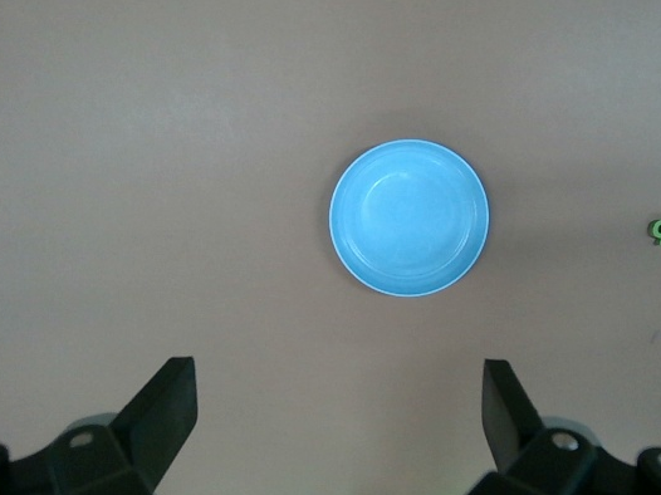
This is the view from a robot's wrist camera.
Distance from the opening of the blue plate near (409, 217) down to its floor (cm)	2.1
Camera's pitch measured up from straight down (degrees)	13
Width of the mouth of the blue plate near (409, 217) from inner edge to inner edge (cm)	18.7
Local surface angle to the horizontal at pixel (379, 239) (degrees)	2
